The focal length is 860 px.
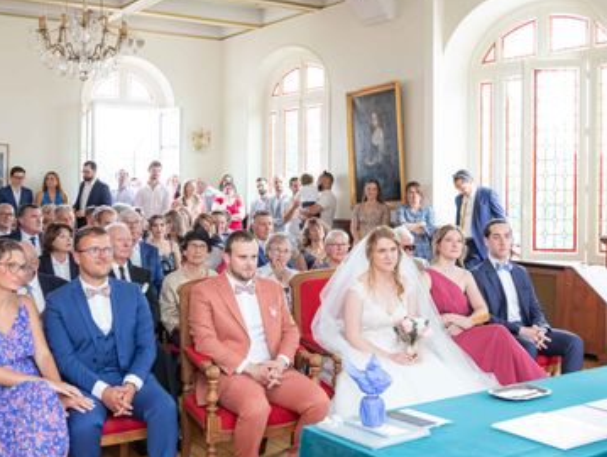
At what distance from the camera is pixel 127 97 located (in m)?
14.5

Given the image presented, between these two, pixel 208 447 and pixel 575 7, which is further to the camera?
pixel 575 7

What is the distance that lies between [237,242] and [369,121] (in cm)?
620

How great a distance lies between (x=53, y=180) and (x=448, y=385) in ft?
29.9

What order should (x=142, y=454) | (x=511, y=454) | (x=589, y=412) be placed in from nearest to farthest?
1. (x=511, y=454)
2. (x=589, y=412)
3. (x=142, y=454)

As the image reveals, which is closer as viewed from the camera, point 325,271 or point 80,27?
point 325,271

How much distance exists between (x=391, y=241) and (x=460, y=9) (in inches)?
204

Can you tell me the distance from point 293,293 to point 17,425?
1.97 metres

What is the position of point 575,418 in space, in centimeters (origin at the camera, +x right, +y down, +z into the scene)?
(94, 66, 290)

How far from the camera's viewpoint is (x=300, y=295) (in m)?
5.49

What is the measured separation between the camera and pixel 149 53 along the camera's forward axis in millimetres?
14173

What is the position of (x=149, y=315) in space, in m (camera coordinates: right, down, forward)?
(-0.82, 0.46, 4.72)

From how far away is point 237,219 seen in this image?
11198 millimetres

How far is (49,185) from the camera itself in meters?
12.6

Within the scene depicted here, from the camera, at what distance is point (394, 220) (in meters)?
9.85

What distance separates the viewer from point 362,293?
501 cm

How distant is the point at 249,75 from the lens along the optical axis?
13980mm

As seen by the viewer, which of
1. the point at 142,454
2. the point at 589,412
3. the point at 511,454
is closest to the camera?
the point at 511,454

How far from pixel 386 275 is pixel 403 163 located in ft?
17.4

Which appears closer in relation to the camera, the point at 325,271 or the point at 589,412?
the point at 589,412

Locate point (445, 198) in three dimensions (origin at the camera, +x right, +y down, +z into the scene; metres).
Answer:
(1.68, -0.35, 10.03)

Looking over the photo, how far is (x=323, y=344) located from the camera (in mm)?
5030

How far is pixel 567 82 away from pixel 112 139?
26.0ft
